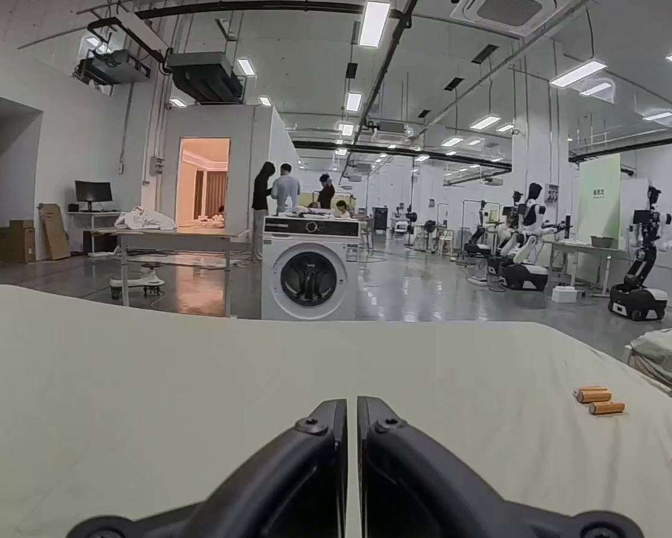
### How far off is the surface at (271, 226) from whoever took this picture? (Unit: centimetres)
Close to 205.4cm.

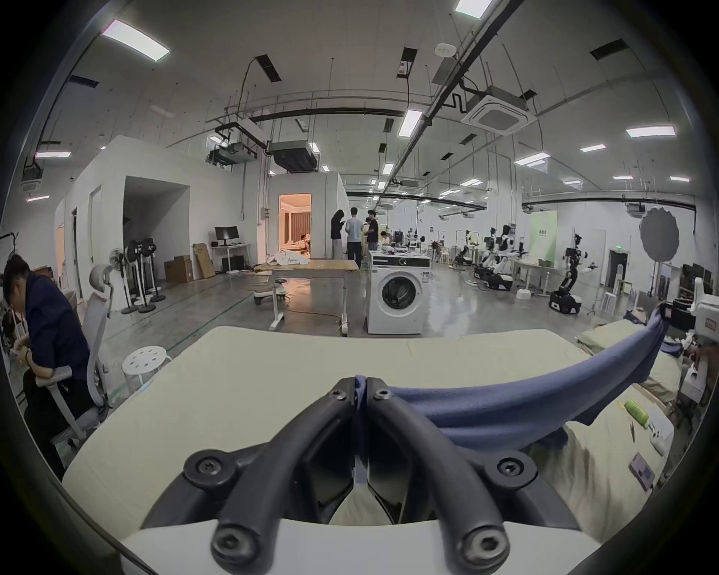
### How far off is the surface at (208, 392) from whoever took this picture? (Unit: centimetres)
Close to 50.5cm.

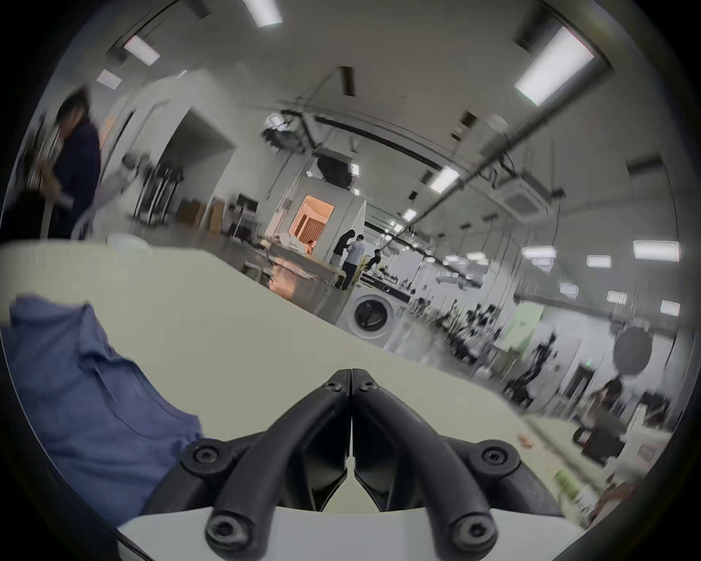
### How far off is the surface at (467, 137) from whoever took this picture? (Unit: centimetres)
Close to 408.0cm.

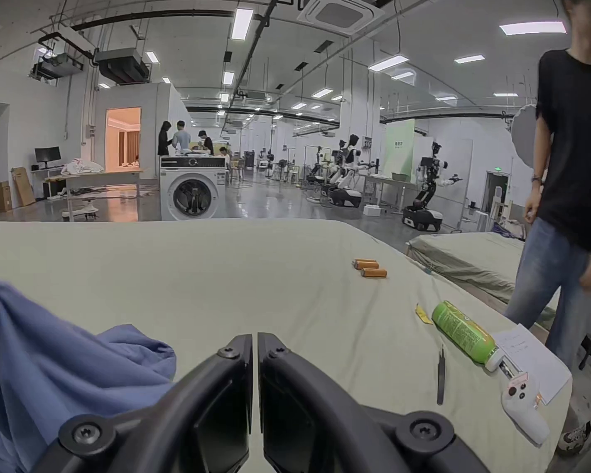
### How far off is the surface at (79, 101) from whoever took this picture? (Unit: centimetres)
Close to 370.1cm.

